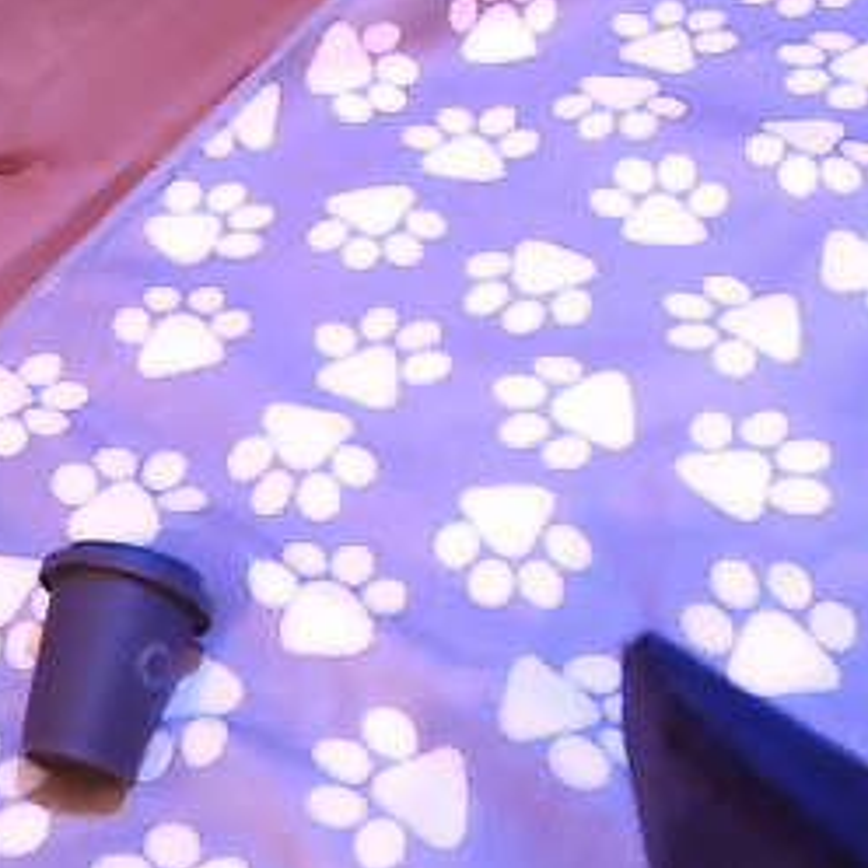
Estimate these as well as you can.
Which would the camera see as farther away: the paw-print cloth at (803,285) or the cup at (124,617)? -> paw-print cloth
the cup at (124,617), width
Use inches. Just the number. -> 1
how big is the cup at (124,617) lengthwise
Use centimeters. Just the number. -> 4
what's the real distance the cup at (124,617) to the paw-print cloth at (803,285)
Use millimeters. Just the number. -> 185
